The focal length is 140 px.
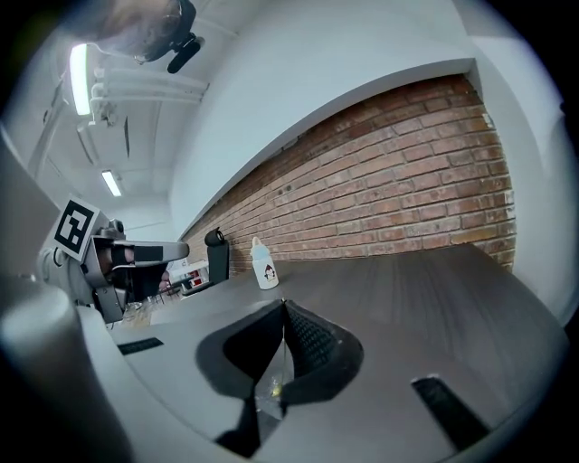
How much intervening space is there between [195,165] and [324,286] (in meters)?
1.751

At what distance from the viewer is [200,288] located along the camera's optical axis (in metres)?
0.895

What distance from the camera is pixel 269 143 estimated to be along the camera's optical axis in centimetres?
61.5

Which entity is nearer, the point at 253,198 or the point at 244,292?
the point at 244,292

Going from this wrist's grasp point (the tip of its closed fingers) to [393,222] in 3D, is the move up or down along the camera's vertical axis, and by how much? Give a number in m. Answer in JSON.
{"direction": "up", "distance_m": 0.099}

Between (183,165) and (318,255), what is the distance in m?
2.328

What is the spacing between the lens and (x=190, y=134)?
4.378 feet

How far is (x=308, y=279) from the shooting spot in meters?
0.526

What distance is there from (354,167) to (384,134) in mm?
190

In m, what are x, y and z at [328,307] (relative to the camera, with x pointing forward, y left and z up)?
(0.327, -0.106, -0.193)

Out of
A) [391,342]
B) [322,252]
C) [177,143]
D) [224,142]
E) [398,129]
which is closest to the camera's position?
[391,342]

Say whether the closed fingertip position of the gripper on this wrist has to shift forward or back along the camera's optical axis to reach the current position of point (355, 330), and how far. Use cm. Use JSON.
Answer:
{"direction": "forward", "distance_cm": 11.6}

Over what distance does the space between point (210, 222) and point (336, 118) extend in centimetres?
169.5

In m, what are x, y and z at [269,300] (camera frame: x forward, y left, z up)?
(0.442, 0.066, -0.231)

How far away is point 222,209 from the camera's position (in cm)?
132.9

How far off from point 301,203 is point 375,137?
1.535ft

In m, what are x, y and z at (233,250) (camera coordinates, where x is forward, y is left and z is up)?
(1.327, 0.551, -0.168)

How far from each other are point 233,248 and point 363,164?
1.270 meters

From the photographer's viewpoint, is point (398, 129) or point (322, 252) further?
point (322, 252)

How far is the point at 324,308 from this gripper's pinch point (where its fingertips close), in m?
0.279

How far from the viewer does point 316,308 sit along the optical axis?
335 mm

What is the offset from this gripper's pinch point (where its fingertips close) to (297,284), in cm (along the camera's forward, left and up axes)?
(41.1, -4.1, -14.7)

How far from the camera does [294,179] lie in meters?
0.728

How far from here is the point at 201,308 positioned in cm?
48.9

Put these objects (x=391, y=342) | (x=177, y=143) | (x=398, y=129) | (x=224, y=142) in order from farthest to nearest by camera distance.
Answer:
(x=177, y=143) → (x=224, y=142) → (x=398, y=129) → (x=391, y=342)

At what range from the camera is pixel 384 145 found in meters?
0.424
